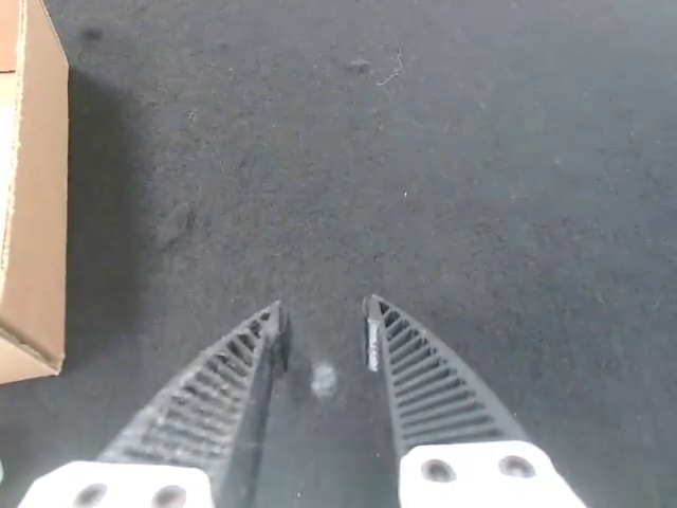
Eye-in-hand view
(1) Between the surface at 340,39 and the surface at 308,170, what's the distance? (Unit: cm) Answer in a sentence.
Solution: The vector from the surface at 340,39 to the surface at 308,170 has a length of 8.5 centimeters.
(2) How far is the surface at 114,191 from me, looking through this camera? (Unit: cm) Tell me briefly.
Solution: The surface at 114,191 is at a depth of 19.5 centimeters.
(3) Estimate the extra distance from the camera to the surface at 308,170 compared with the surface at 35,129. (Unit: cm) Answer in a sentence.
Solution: The difference in camera distance, the surface at 308,170 minus the surface at 35,129, is 4.6 centimeters.
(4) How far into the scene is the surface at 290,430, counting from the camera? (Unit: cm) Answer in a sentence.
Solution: The camera sees the surface at 290,430 at a depth of 15.1 centimeters.
